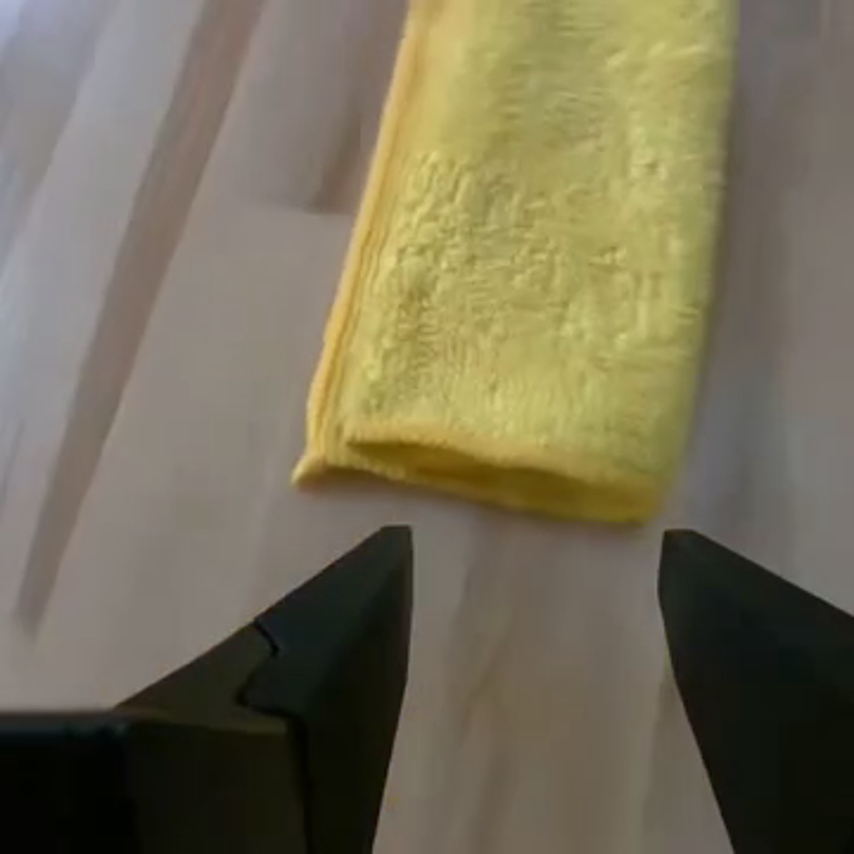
Aligning the fingers with the bright yellow microfiber towel at column 504, row 390, as seen in the wrist camera, takes a vertical move of 1.5 centimeters up.
Relative to the jaws, the side-to-side position of the bright yellow microfiber towel at column 504, row 390 is 0.6 centimeters to the left.
Relative to the camera, the bright yellow microfiber towel at column 504, row 390 sits at a depth of 14.2 centimeters.
